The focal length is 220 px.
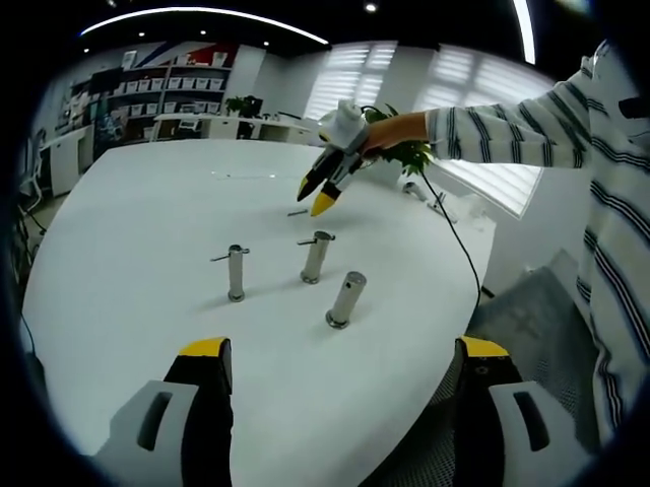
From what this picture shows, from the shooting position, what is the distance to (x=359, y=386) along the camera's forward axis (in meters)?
0.169

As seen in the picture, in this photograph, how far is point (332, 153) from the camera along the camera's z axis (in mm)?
361

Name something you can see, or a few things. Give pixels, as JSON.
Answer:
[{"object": "striped sleeve", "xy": [508, 128]}]

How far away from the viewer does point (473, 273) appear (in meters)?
0.456

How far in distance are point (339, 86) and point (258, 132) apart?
181.6cm

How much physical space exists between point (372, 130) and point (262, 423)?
1.311 feet

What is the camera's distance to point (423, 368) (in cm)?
20.1

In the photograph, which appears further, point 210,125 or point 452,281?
point 210,125

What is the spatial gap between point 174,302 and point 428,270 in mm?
409

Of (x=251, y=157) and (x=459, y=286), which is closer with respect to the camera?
(x=459, y=286)

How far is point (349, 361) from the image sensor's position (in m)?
0.189

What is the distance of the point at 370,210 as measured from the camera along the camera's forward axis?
0.561 meters

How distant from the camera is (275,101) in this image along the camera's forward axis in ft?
14.194

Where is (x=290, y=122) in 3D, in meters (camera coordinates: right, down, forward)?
(-0.892, -2.328, 3.428)

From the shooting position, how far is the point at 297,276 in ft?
0.879

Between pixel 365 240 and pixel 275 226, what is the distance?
16.7 centimetres

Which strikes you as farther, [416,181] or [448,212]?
[416,181]

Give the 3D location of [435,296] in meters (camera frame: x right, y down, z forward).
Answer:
(0.158, 0.080, 0.324)
